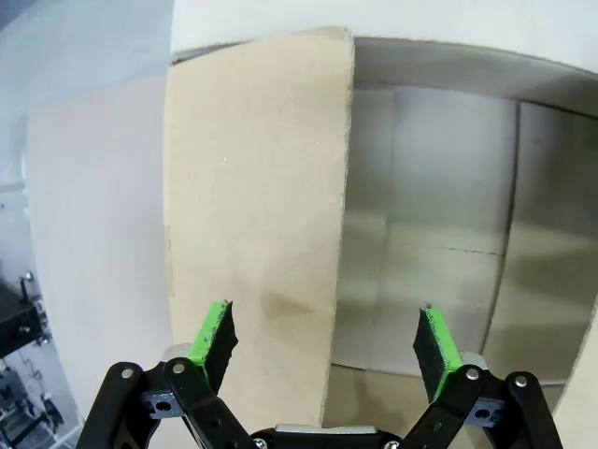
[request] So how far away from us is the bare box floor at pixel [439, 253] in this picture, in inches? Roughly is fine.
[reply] 10 in
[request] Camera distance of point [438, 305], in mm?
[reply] 256 mm
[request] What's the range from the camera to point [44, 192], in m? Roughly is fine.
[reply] 0.38 m
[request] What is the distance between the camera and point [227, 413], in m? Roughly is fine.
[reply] 0.08 m
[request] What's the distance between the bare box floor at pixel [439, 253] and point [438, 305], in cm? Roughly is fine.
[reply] 4 cm
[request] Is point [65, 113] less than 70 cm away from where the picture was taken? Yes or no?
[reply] yes
